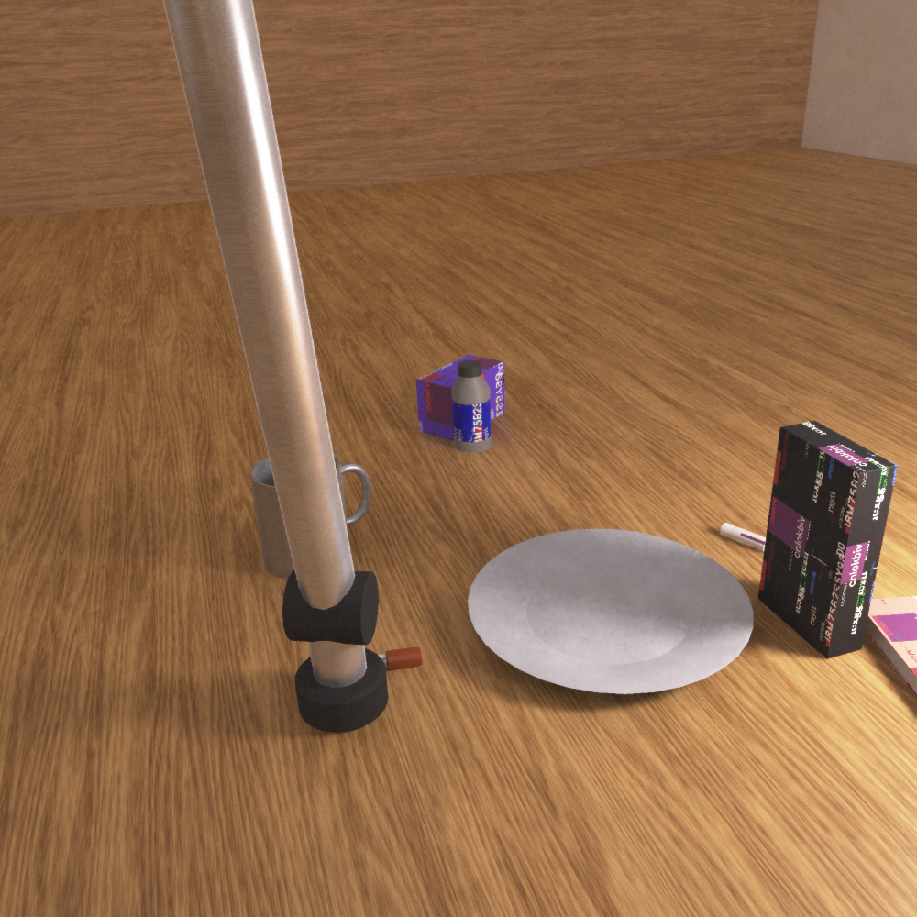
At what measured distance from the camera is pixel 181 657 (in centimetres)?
78.2

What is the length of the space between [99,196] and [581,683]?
280.7 cm

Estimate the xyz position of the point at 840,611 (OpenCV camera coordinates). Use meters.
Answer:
(0.313, 0.125, 0.724)

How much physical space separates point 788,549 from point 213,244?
6.494 feet

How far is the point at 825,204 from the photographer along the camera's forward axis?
2.532 m

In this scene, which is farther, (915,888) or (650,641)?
(650,641)

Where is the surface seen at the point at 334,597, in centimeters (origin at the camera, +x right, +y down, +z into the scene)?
(-9.1, 10.1, 64.4)

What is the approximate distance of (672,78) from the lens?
3393mm

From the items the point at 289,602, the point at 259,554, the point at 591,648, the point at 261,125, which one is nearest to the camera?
the point at 261,125

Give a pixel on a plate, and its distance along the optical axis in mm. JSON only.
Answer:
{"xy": [610, 611], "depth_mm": 811}

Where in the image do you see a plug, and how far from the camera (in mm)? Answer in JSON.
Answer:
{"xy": [402, 658], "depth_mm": 748}

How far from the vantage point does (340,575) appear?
63.8 cm

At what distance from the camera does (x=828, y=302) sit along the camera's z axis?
5.486 feet

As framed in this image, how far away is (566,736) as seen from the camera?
67.5 centimetres

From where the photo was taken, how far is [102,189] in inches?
116.18

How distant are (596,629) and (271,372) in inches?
15.83

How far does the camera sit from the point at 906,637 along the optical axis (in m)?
0.739

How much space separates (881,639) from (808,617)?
0.063 meters

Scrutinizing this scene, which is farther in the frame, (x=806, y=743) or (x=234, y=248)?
(x=806, y=743)
